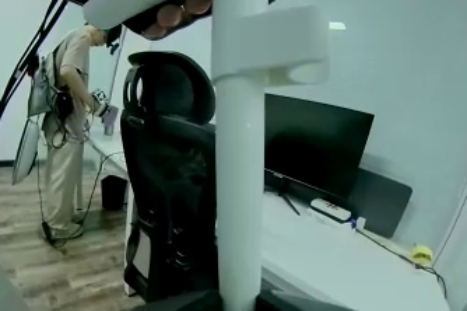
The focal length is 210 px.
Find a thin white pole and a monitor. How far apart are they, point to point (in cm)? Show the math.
Thin white pole: at (242, 153), depth ≈ 9.0 cm
Monitor: at (316, 142), depth ≈ 84.2 cm
Gap across the image ≈ 36.5 cm
Depth gap = 84.2 - 9.0 = 75.2 cm
Total distance = √(gap across the image² + depth gap²) = √(36.5² + 75.2²) = 83.6 cm
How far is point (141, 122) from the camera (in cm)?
48.0
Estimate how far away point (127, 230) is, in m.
0.978
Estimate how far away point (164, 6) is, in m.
0.094
